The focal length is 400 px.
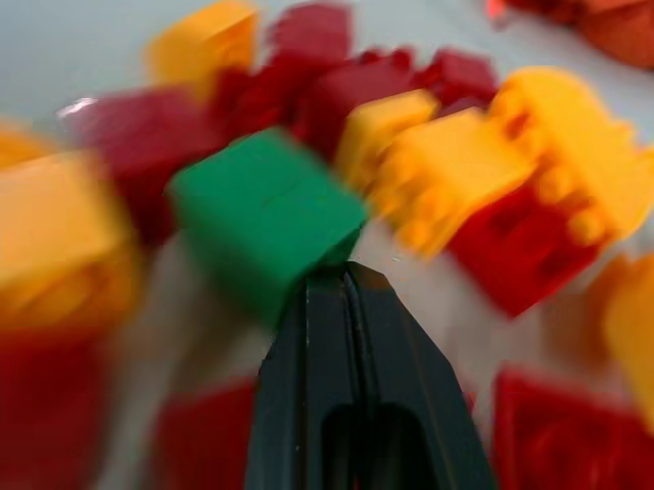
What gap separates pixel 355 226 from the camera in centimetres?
9.5

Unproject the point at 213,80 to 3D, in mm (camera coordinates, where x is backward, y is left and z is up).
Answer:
(-136, 37, 56)

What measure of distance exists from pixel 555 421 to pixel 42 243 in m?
0.117

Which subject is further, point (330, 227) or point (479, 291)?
point (479, 291)

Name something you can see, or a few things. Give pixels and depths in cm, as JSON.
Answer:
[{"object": "green block", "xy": [261, 218], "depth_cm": 9.1}]

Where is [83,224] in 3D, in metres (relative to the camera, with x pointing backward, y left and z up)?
(-0.081, 0.048, 0.004)

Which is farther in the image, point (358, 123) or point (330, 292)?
point (358, 123)

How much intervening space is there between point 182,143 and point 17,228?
4.3 cm

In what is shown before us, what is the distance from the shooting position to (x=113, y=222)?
8.4cm

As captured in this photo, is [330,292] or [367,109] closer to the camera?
[330,292]

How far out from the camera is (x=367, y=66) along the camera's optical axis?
0.143 meters

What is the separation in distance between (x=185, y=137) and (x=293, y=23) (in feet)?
0.234

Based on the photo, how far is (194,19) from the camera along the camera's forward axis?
0.134 meters

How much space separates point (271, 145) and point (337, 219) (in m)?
0.028

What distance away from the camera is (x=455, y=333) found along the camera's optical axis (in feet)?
0.393

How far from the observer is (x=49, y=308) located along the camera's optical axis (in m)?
0.081

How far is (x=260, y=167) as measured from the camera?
99mm

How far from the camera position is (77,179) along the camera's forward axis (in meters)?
0.086
